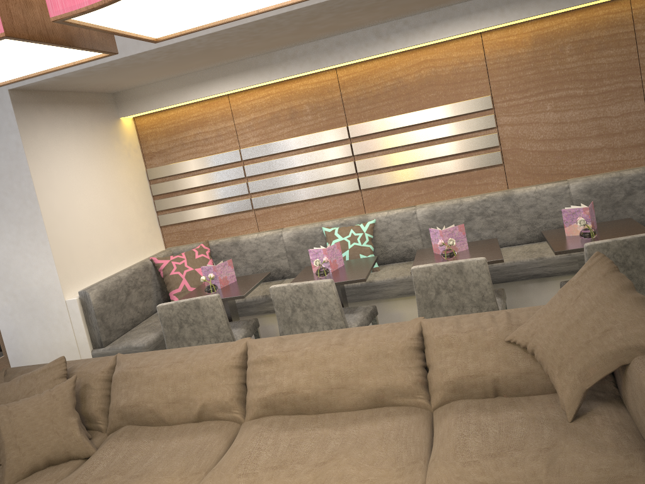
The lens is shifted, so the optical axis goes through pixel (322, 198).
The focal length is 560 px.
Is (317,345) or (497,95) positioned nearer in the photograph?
(317,345)

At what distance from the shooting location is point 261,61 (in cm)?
416

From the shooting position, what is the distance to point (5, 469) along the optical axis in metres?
2.24

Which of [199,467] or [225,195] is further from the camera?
[225,195]

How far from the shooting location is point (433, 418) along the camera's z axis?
2.12 meters

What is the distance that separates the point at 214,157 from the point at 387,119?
4.75 ft

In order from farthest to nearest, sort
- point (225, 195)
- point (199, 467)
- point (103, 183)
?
point (225, 195) > point (103, 183) > point (199, 467)

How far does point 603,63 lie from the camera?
3.80 metres

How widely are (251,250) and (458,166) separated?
5.68ft

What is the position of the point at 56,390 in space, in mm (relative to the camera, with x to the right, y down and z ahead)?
(-1174, 848, 2457)

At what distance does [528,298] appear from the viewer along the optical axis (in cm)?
371

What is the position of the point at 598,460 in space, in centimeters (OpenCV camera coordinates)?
(81, 77, 165)

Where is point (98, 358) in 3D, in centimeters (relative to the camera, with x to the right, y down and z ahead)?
(-115, 82, 287)

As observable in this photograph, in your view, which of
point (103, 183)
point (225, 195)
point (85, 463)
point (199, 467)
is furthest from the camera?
point (225, 195)

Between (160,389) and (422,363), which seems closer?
(422,363)

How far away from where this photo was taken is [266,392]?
231 centimetres

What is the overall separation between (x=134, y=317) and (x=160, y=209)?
1091 millimetres

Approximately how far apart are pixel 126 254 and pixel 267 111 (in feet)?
5.08

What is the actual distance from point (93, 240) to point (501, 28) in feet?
10.6

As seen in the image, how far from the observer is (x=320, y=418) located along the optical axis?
2233 millimetres

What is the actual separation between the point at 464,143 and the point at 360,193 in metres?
0.87

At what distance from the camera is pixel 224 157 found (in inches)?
178

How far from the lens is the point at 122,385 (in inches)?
100
